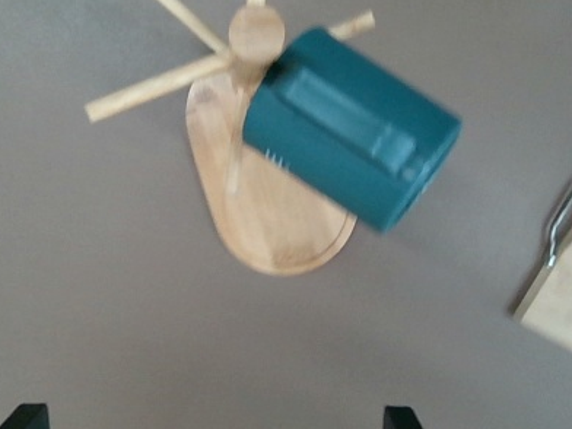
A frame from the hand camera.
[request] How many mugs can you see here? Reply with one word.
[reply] One
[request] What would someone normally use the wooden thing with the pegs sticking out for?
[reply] It is normally used for hanging mugs or cups by their handles.
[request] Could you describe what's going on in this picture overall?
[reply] A wooden stand with pegs and a rounded base sits on a plain grey surface, with a dark teal mug hanging on it. At the right edge, part of a pale, flat object with a bent metal piece is visible. Two dark gripper tips poke in along the bottom edge.
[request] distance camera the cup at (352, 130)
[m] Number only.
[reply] 0.269
